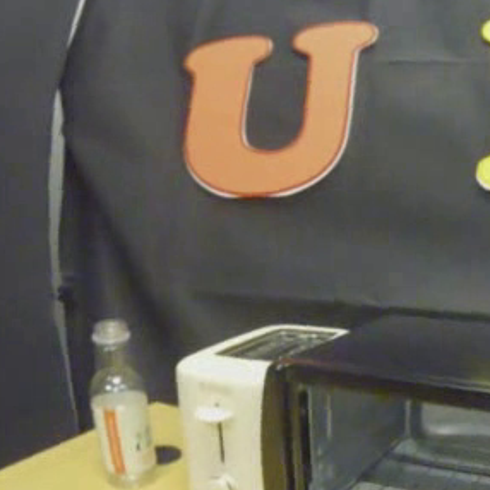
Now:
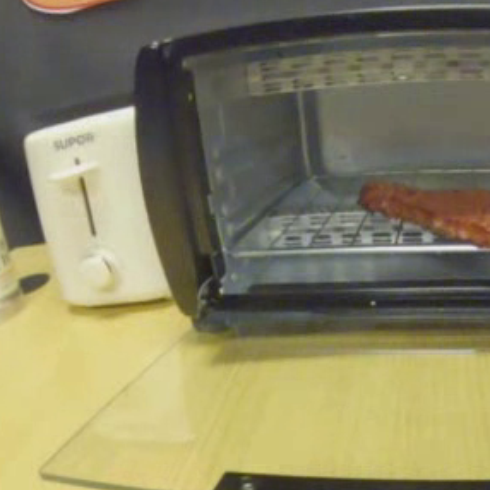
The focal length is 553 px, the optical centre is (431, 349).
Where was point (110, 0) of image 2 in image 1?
[265, 196]
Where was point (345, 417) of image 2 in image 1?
out of view
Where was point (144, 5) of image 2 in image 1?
[295, 207]
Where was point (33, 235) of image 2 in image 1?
[173, 389]
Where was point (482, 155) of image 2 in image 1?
out of view
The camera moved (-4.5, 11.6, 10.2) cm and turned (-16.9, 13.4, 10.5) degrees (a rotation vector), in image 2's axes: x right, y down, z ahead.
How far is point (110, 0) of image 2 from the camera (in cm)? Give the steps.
Match in image 1: (265, 196)
Lens distortion: too large to triangulate
Depth ~ 43.5 cm
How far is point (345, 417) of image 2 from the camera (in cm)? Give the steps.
Match in image 1: out of view, so can't triangulate
Depth ~ 24.8 cm
